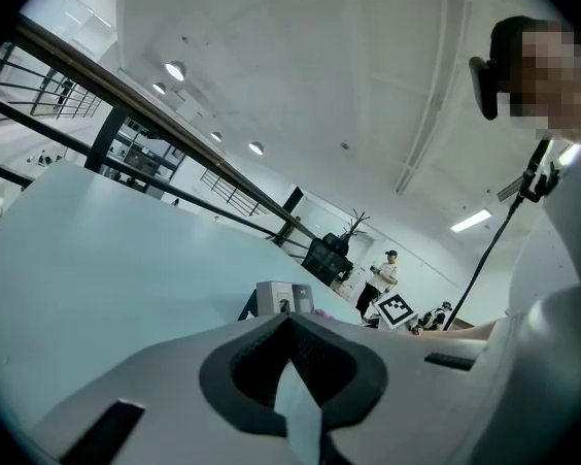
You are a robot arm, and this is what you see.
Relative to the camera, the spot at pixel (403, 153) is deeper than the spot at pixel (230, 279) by seven feet.
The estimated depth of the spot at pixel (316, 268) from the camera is six feet.
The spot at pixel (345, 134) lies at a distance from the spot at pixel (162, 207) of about thirteen feet.
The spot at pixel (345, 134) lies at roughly eleven feet from the camera.
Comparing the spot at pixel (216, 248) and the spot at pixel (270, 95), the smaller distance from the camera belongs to the spot at pixel (216, 248).
